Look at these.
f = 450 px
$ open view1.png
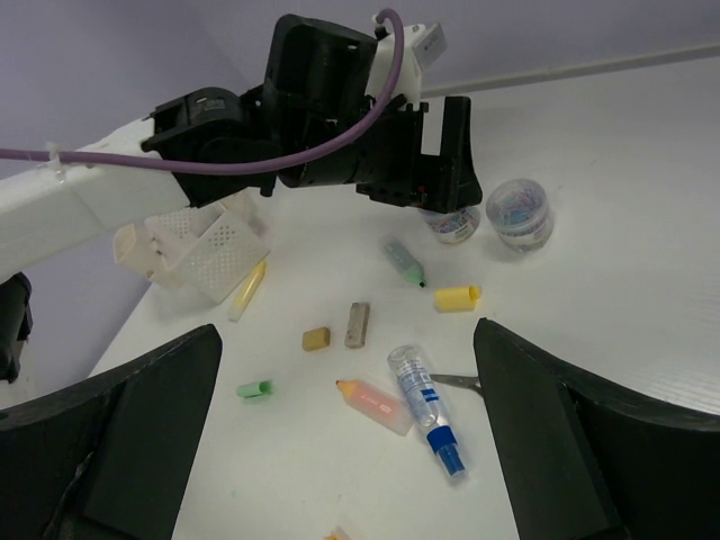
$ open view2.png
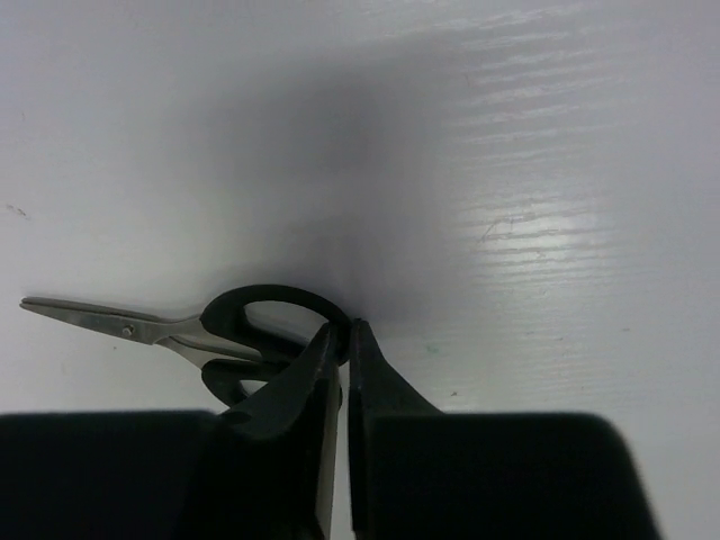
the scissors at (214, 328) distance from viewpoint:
15.3 centimeters
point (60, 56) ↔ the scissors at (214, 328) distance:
8.9 centimeters
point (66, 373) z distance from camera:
17.0 centimeters
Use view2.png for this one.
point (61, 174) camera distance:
13.1 centimeters
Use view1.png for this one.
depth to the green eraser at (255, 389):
52.9 centimeters
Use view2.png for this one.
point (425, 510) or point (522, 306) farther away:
point (522, 306)
